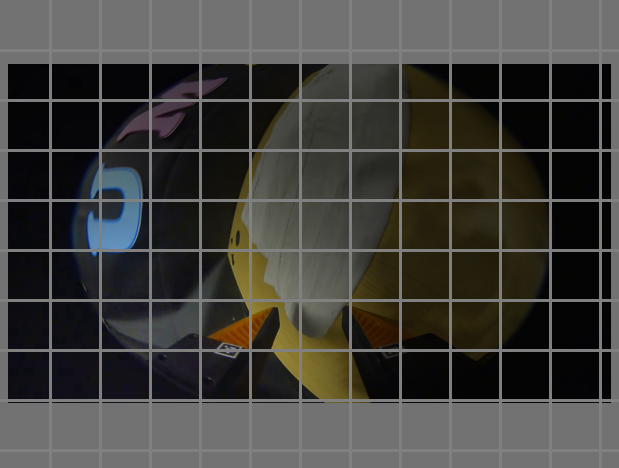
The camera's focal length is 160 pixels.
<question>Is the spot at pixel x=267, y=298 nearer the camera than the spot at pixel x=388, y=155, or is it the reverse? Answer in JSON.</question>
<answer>{"answer": "spot at pixel x=388, y=155"}</answer>
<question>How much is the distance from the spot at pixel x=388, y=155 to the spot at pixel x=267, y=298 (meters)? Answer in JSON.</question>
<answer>{"answer_m": 0.308}</answer>
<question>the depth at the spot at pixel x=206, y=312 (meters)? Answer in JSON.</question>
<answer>{"answer_m": 0.476}</answer>
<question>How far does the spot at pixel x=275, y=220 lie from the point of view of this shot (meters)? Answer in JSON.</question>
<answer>{"answer_m": 0.263}</answer>
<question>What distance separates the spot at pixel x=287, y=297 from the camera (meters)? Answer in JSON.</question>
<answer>{"answer_m": 0.210}</answer>
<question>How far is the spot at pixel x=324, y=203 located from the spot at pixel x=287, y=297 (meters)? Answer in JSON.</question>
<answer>{"answer_m": 0.154}</answer>
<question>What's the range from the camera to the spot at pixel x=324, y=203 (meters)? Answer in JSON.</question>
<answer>{"answer_m": 0.174}</answer>
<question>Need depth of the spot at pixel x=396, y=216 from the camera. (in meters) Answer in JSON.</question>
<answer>{"answer_m": 0.111}</answer>
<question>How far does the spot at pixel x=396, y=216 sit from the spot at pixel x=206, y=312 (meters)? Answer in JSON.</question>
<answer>{"answer_m": 0.724}</answer>
